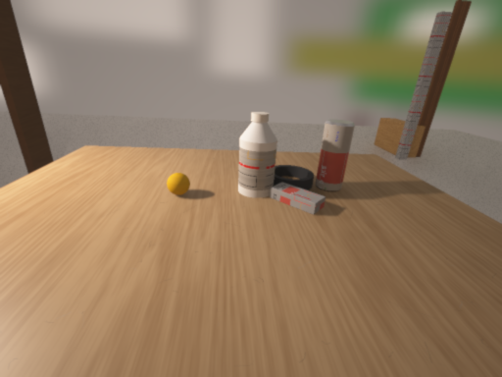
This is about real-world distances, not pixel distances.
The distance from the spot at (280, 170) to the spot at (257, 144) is 15.4 cm.
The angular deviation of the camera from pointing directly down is 66°.
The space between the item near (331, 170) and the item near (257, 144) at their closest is 9.4 cm.
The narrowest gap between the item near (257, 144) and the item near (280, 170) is 0.6 cm.
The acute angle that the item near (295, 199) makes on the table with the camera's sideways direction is 40°.
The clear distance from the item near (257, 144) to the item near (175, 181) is 8.9 cm.
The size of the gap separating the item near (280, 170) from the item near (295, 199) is 0.6 cm.
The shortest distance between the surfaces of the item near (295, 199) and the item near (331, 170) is 6.3 cm.
